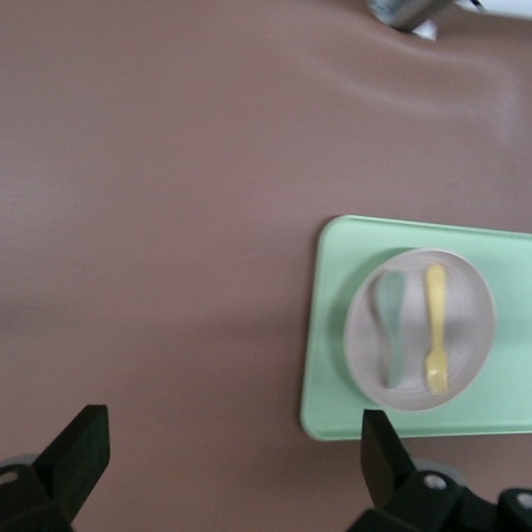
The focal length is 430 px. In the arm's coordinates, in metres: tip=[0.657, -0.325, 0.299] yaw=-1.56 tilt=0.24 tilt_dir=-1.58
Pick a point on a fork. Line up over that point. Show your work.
Fork: pixel (435, 276)
Where the gripper would land: (186, 304)
Error right in the image ≈ 0.291 m
Error up in the image ≈ 0.020 m
Image right, in the arm's axes = (cos(yaw), sin(yaw)) = (cos(-1.56), sin(-1.56)) = (0.011, -1.000)
Image up, in the arm's axes = (-sin(yaw), cos(yaw)) = (1.000, 0.011)
Move = error right × image right + error up × image up = 0.291 × (0.011, -1.000) + 0.020 × (1.000, 0.011) = (0.023, -0.291) m
New position = tip + move = (0.657, -0.325) + (0.023, -0.291) = (0.680, -0.616) m
Distance to move = √(0.023² + (-0.291)²) = 0.292 m
Lined up to begin with (within 0.02 m)? 0.292 ≥ 0.02, so no
